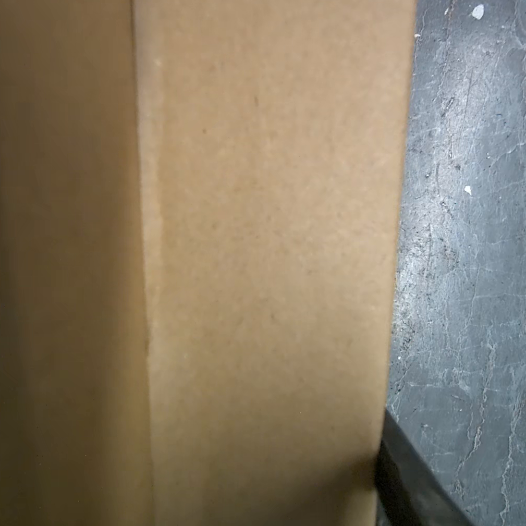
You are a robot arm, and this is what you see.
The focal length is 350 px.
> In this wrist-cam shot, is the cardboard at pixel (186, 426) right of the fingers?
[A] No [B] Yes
A
